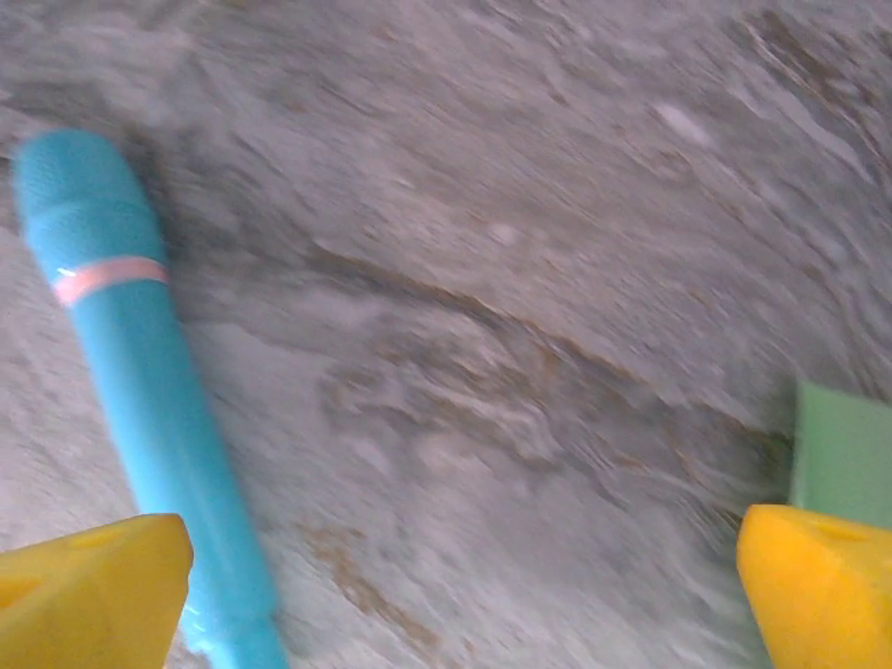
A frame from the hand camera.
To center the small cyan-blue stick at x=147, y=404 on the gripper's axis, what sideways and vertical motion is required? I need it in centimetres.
left: 11.1, then down: 3.4
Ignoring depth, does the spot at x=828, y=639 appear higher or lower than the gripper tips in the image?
lower
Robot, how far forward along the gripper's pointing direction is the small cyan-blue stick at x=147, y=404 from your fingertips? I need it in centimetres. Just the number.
9.3
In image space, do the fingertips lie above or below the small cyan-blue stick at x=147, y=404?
below
